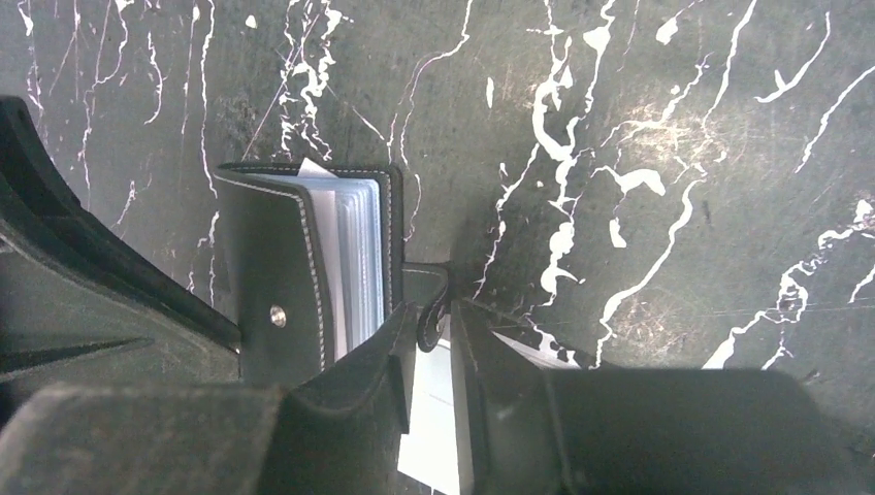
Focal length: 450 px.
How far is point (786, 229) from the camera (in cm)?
14.8
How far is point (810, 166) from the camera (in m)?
0.142
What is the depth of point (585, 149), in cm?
15.9
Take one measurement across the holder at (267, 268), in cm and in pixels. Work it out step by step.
Real size: about 7.0 cm
Edges: (230, 276), (401, 264)
Apparent size = sqrt((401 - 230)^2 + (276 - 264)^2) = 171 px
